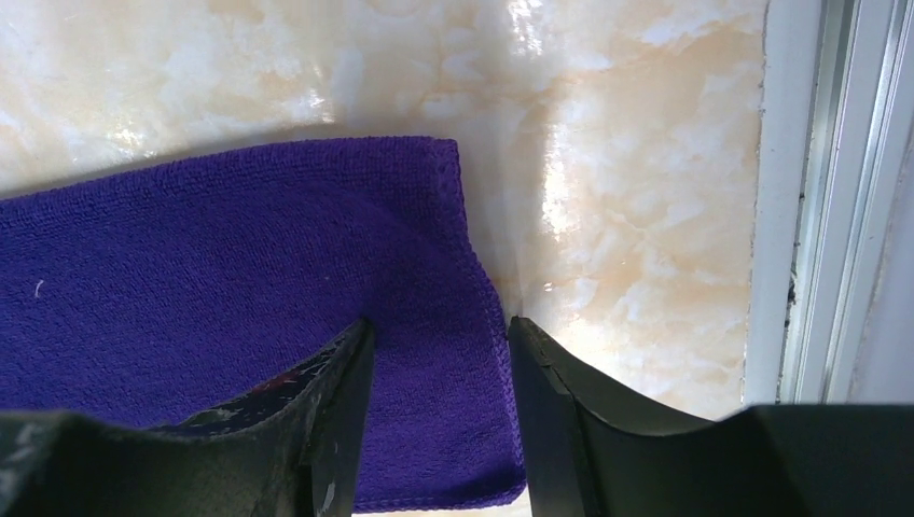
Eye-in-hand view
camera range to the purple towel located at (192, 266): 5.3 inches.
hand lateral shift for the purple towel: 2.9 inches left.
